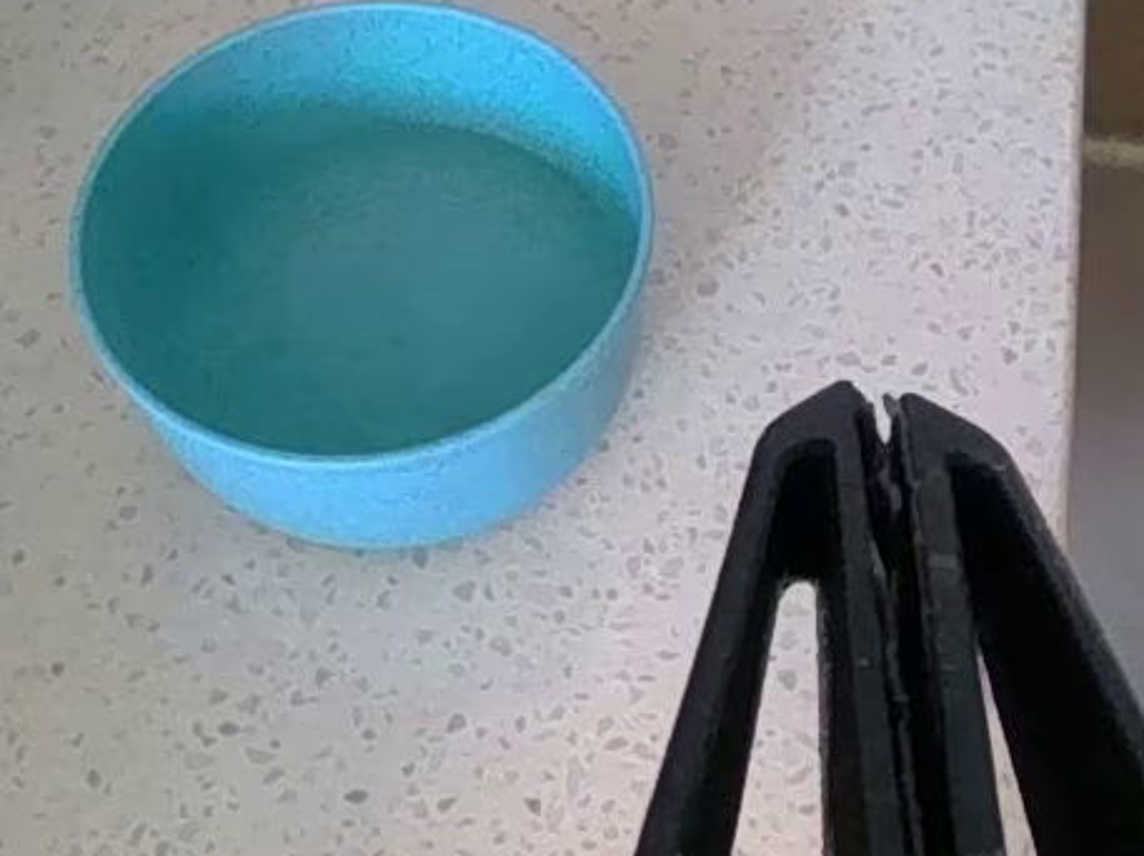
the teal-blue bowl est. width	124 millimetres
